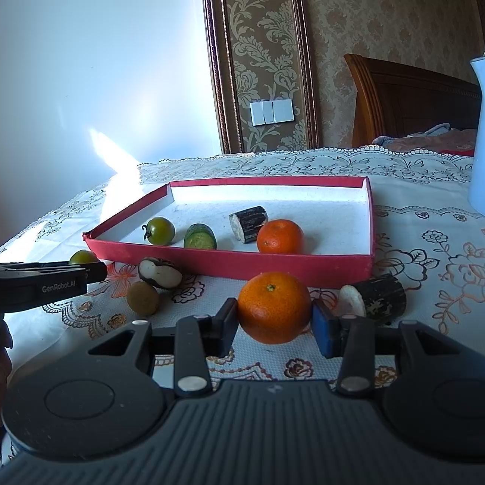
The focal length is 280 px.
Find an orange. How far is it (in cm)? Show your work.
Location: (274, 302)
Endpoints: (237, 307), (310, 307)
Span in the image = 310 - 237 = 73 px
Real span ≈ 3.5 cm
Distance from the camera = focal length * real span / span in the image = 280 * 3.5 / 73 = 13.4 cm
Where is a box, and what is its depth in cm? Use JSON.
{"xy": [332, 209], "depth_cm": 34.3}
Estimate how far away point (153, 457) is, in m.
0.033
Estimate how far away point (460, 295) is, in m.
0.183
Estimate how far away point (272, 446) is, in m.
0.039
